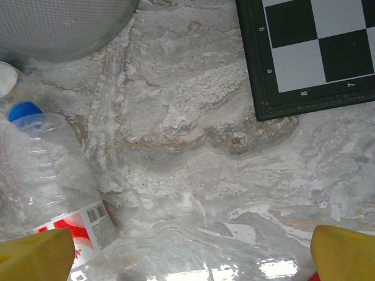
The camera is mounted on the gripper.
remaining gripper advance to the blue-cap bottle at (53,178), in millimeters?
around 136 millimeters

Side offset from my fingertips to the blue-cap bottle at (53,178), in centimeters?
13.8 centimeters left

